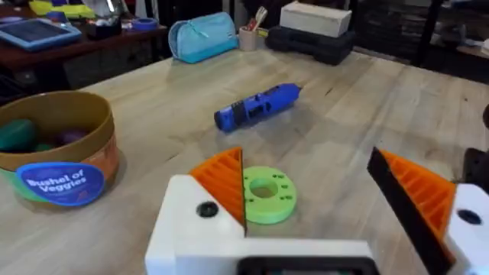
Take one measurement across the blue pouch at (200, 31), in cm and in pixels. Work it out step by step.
Actual size ≈ 10.9 cm
Opposite edges: (197, 17), (207, 57)
Size in pixels = √((207 − 197)² + (57 − 17)²) = 41 px
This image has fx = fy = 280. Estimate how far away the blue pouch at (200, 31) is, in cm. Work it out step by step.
Distance = focal length × actual size / size in pixels = 280 × 10.9 / 41 = 74.4 cm
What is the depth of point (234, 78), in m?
0.701
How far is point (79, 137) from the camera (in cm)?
39.2
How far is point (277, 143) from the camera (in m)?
0.491
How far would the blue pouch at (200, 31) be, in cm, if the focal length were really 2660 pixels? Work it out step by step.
Distance = focal length × actual size / size in pixels = 2660 × 10.9 / 41 = 707.2 cm
